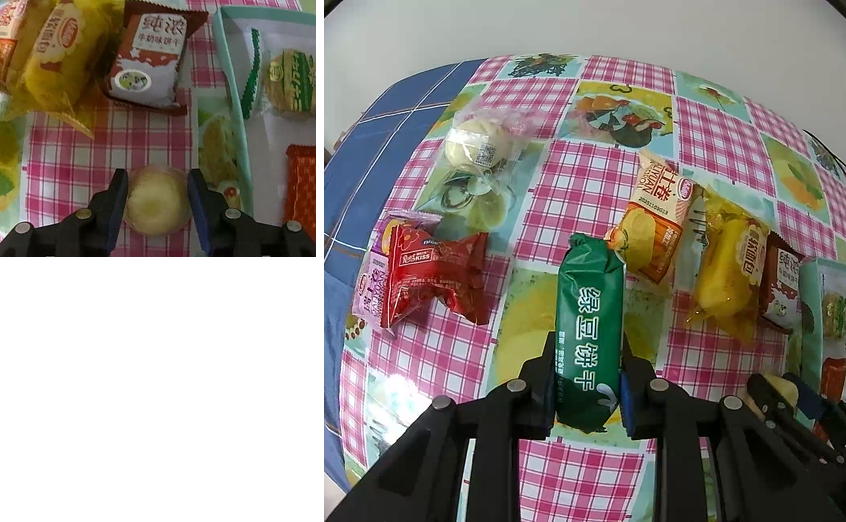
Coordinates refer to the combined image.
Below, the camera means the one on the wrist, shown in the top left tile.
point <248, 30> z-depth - 139 millimeters
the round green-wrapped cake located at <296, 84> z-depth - 114 millimeters
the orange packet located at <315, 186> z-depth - 107 millimeters
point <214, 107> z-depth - 137 millimeters
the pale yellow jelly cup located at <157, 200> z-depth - 104 millimeters
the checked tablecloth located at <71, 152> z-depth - 137 millimeters
